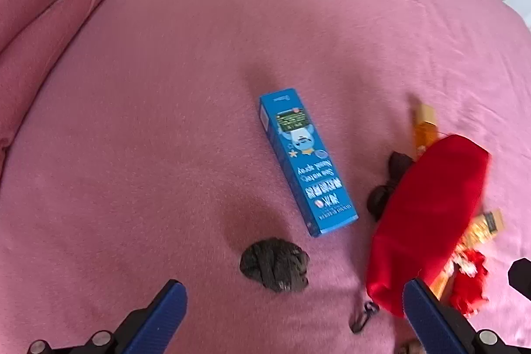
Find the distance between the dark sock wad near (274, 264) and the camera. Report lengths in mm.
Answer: 246mm
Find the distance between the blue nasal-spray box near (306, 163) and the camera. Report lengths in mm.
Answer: 280mm
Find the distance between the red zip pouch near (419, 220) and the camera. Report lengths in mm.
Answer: 246mm
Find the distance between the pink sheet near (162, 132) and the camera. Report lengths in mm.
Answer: 293mm
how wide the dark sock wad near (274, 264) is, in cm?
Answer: 7.0cm
